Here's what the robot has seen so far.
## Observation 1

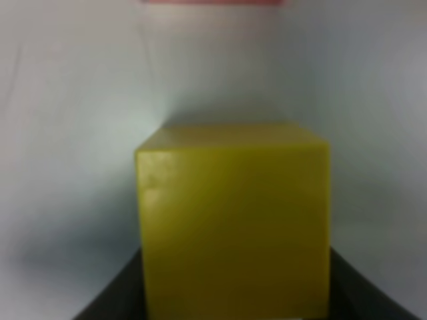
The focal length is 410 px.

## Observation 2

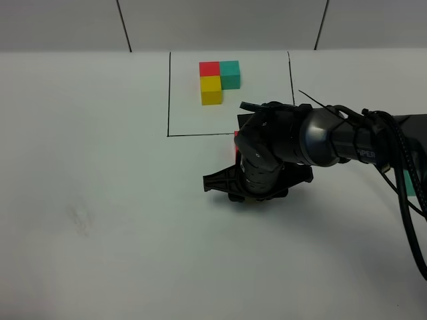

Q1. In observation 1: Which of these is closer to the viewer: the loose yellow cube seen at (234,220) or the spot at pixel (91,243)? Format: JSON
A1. {"answer": "loose yellow cube seen at (234,220)"}

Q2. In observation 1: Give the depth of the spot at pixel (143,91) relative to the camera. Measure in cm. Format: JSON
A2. {"answer_cm": 11.8}

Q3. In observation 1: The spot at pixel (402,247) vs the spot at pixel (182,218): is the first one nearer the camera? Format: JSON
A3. {"answer": false}

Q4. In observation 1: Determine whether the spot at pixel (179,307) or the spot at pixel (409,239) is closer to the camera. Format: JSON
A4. {"answer": "spot at pixel (179,307)"}

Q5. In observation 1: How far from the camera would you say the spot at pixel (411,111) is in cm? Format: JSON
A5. {"answer_cm": 11.9}

